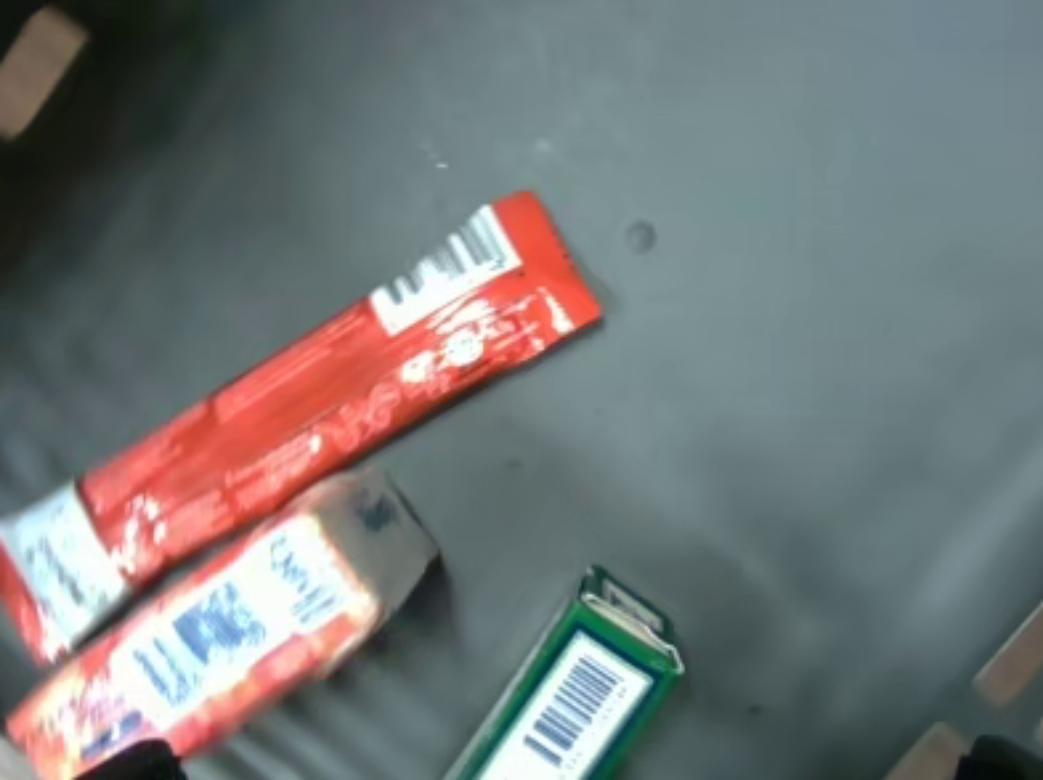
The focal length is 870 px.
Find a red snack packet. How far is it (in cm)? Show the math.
Location: (494, 301)
Edge pixels: (3, 601), (565, 248)
Apparent size = sqrt((565 - 3)^2 + (601 - 248)^2) = 664 px
True size: about 16.0 cm
Depth = focal length * true size / apparent size = 870 * 16.0 / 664 = 21.0 cm
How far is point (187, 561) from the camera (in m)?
0.20
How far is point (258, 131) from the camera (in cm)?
19.6
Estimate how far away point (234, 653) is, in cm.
16.2
